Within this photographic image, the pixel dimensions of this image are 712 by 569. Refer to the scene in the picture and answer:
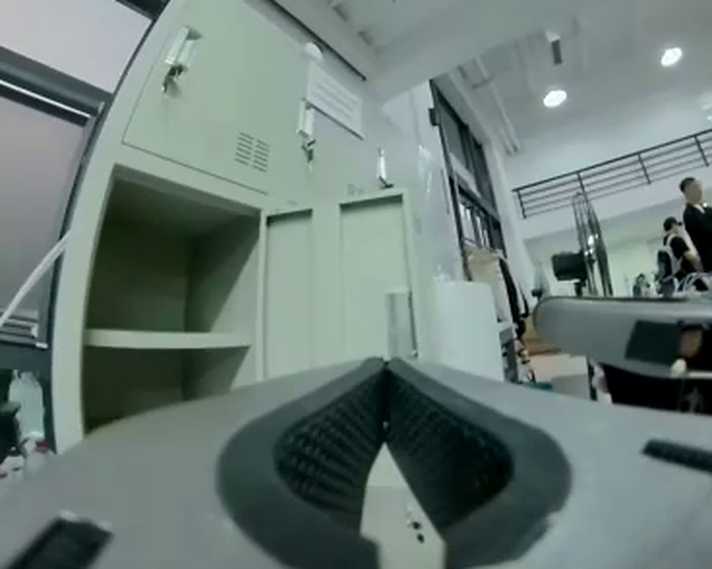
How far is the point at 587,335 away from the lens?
0.386ft

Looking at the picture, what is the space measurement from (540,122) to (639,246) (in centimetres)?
341.4

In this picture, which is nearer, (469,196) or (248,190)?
(248,190)

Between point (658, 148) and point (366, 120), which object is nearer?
point (366, 120)

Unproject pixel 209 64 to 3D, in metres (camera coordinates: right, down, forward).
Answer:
(-0.274, -0.371, 0.402)

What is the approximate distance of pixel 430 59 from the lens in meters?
1.354

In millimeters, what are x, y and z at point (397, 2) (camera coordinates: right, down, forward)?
(203, -1596, 1175)

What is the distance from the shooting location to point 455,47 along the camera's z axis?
4.082 feet

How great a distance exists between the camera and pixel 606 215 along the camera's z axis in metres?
4.606

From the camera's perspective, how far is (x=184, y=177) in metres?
0.383

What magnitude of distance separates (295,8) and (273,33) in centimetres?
100.4

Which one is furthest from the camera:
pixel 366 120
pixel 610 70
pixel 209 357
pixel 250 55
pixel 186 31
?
pixel 610 70

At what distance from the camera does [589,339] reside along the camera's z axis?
117mm

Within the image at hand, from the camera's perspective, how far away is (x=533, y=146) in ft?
17.389

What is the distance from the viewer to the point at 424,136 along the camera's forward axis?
89.84 inches

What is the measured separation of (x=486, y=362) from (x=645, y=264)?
599.0cm

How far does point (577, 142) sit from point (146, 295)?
7.222 meters
